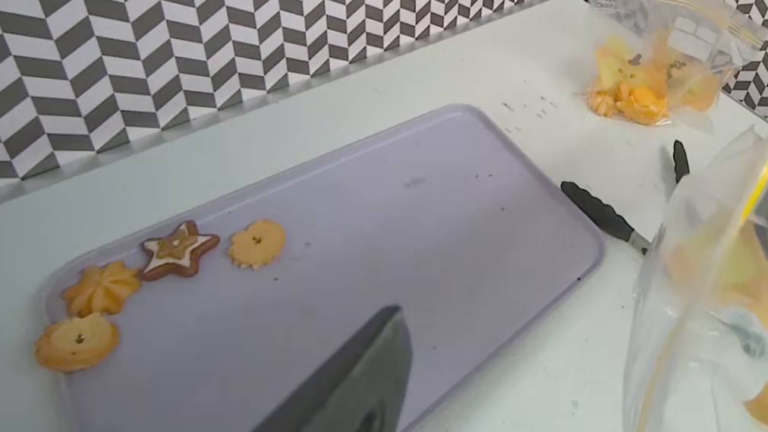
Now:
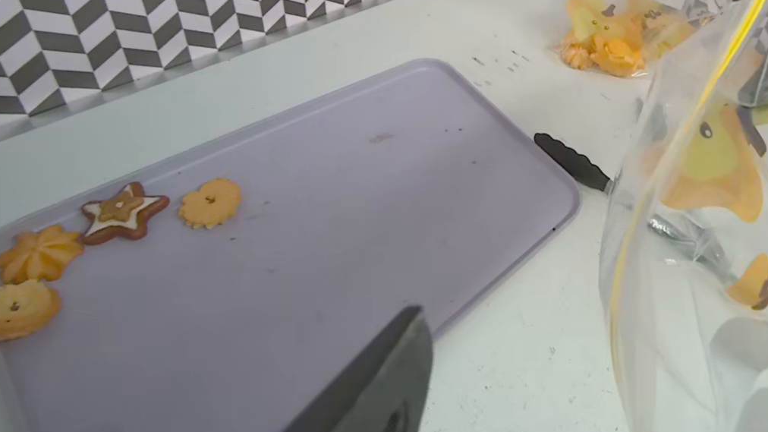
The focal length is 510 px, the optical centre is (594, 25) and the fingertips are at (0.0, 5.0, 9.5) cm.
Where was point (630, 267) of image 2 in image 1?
[657, 377]
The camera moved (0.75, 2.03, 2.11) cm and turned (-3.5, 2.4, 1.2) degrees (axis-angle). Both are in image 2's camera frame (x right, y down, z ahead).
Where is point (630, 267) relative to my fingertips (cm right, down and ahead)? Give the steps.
Match in image 1: (657, 377)
Lens distortion: small, but non-square pixels can throw off triangulation
Depth ≈ 13.8 cm
Right of the camera ≈ 0.9 cm
Down from the camera ≈ 6.1 cm
Offset = (right, down, depth) - fingertips = (0.9, 6.1, 13.8) - (0.0, 5.0, 9.5) = (0.9, 1.1, 4.3) cm
Between the fingers? no
